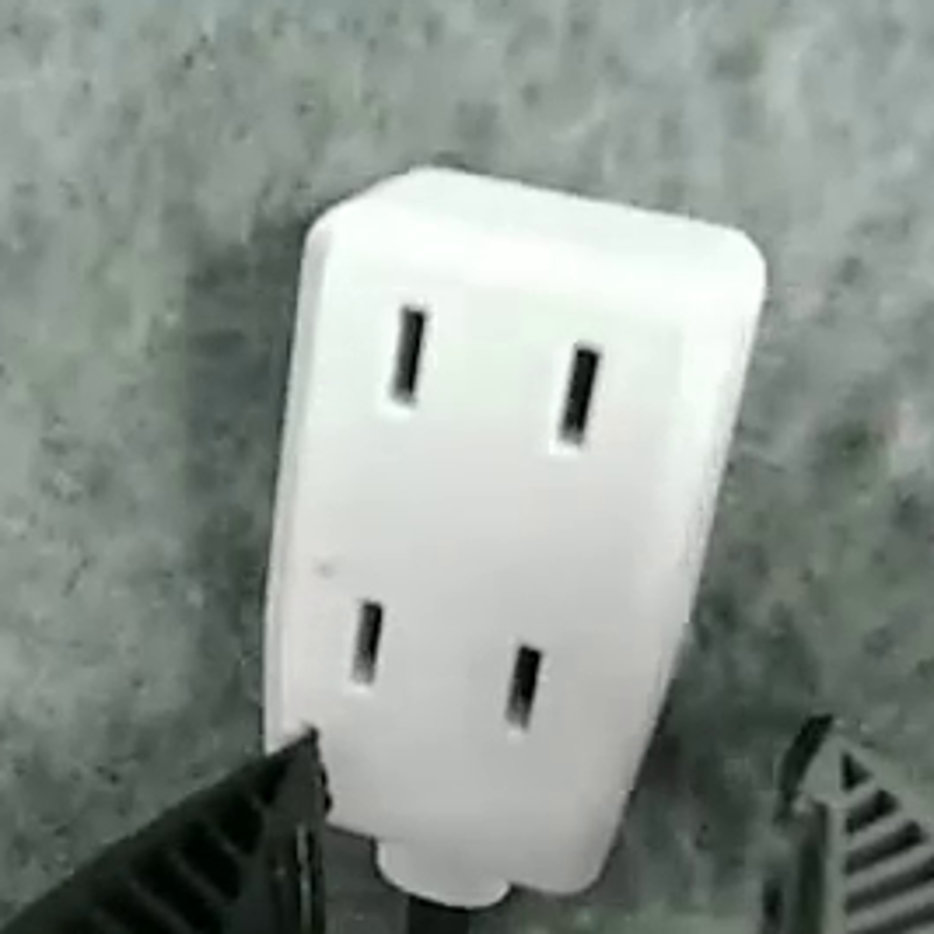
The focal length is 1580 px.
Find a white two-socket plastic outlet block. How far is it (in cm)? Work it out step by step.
Pixel: (498, 550)
Edges: (273, 501), (698, 588)
Span in pixels = √((698 - 273)² + (588 - 501)²) = 434 px
Physical span ≈ 3.2 cm
Distance from the camera = focal length · physical span / span in pixels = 1580 · 3.2 / 434 = 11.6 cm
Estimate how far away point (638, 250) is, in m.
0.106
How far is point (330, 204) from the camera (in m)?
0.124
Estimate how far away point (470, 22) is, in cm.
11.9
